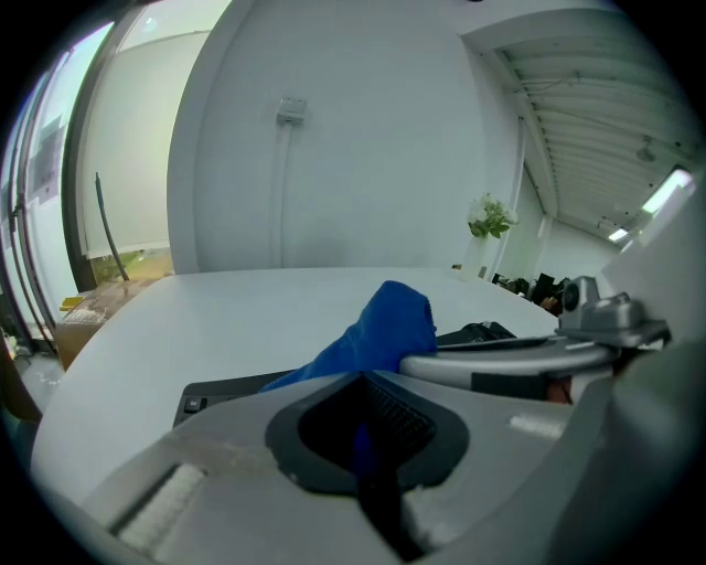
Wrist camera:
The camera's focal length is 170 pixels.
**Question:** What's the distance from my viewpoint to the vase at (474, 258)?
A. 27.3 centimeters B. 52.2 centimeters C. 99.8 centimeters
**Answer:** B

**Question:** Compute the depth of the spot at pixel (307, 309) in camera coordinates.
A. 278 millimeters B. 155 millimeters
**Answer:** A

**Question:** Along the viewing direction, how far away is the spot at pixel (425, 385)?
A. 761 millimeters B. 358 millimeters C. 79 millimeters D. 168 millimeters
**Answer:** C

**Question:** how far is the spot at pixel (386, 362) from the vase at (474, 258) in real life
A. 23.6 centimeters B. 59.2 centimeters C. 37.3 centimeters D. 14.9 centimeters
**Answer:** B

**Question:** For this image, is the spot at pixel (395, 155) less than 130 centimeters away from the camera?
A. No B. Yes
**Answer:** B

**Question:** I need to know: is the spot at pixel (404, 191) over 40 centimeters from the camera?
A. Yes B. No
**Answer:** A

